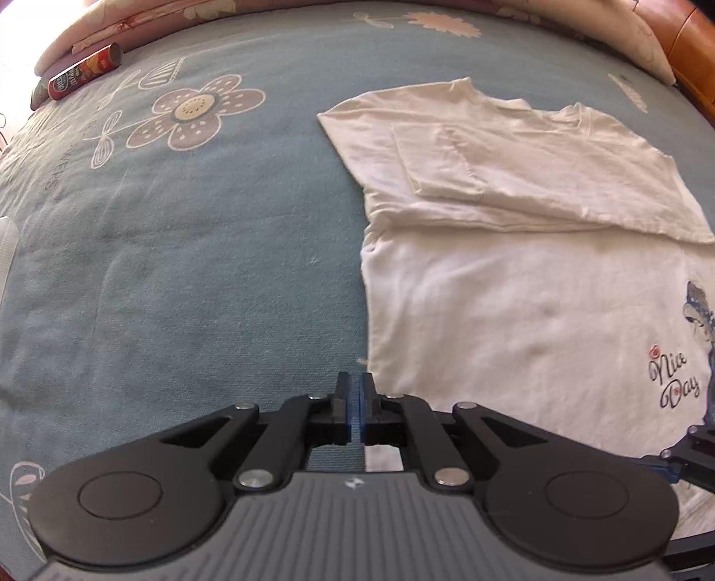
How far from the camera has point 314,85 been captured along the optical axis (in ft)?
1.046

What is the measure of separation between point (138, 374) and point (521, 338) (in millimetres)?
254

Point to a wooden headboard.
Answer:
(697, 53)

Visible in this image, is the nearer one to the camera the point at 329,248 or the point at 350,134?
the point at 329,248

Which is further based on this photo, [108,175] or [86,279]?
[108,175]

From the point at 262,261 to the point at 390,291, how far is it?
88 millimetres

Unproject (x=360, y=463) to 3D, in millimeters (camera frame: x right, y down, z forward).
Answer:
(4, 87, 165)

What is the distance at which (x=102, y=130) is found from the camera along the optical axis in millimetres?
320

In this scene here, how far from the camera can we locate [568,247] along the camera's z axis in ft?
0.740

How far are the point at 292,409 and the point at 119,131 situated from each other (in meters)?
0.443

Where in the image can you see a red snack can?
(85, 74)

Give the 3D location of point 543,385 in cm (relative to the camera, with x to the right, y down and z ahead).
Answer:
(11.9, 5.2, 18.0)

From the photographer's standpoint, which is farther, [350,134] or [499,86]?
[499,86]

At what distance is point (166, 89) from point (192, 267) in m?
0.343

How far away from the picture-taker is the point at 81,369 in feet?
0.618

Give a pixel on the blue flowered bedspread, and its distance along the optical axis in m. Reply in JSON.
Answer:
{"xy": [178, 267], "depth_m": 0.220}

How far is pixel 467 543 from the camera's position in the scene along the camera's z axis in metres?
0.043

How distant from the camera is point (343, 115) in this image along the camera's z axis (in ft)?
0.912

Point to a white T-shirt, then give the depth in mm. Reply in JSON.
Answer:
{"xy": [513, 313], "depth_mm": 200}

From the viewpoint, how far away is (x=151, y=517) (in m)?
0.043

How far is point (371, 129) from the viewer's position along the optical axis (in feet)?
0.877
